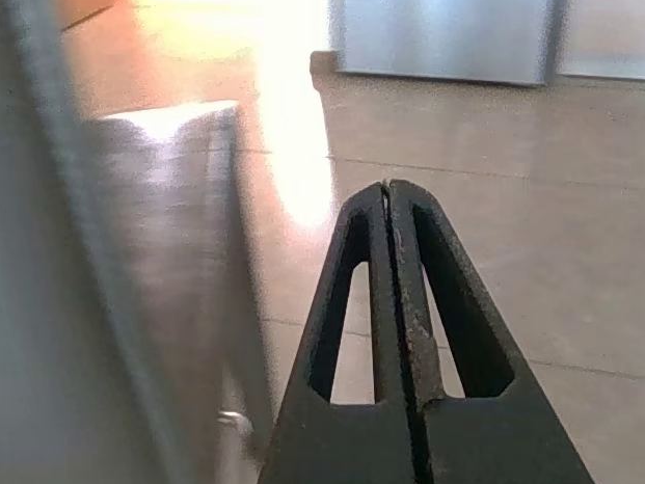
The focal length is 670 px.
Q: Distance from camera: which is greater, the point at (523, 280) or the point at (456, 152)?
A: the point at (456, 152)
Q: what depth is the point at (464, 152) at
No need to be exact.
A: 6ft
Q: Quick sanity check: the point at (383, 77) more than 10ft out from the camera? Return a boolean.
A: false
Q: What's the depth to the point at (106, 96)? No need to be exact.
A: 7ft
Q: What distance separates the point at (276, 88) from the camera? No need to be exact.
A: 7ft
